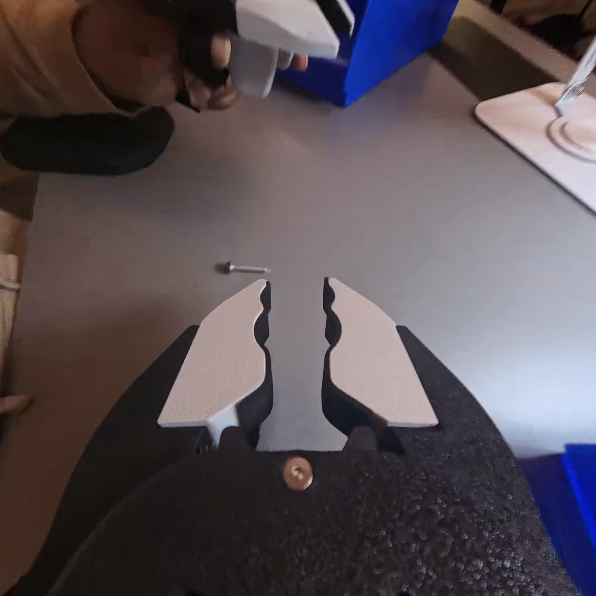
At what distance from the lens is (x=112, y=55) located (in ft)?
0.628

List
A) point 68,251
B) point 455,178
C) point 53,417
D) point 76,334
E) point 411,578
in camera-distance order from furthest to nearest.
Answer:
1. point 455,178
2. point 68,251
3. point 76,334
4. point 53,417
5. point 411,578

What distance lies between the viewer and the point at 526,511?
0.048m

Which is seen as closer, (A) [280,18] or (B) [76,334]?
(A) [280,18]

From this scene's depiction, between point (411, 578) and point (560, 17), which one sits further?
point (560, 17)

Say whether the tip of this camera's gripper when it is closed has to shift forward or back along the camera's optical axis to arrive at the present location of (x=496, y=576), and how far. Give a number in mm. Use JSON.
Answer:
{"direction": "back", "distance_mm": 106}

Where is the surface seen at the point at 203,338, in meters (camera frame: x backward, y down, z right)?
(-0.088, 0.014, -0.033)

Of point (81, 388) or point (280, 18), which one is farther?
point (81, 388)

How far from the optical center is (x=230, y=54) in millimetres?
157

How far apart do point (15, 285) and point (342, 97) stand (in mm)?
405

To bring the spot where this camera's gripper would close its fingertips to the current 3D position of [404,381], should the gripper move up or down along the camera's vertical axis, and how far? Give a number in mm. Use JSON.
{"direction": "down", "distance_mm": 32}

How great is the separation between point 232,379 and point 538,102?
51.2cm

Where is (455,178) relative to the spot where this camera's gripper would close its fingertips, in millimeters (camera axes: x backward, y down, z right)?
(-132, -125, 175)

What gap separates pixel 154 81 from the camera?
0.200m

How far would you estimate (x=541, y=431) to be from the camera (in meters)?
0.169

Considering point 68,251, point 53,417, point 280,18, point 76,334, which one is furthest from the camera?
point 68,251

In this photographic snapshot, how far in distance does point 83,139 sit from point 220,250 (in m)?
0.215

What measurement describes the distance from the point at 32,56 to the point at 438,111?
1.398 feet

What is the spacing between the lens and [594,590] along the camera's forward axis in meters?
0.135

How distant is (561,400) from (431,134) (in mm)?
307

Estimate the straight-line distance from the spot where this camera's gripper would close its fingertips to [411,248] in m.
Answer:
0.146

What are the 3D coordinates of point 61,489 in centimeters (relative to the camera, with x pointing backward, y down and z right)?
(-15.7, 12.0, -14.8)

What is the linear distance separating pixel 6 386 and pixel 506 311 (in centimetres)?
39.3

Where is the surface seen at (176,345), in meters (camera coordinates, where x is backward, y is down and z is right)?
(-0.085, 0.016, -0.041)

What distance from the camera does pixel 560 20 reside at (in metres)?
1.425

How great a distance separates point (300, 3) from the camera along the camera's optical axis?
0.129 m

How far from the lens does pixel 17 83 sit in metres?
0.226
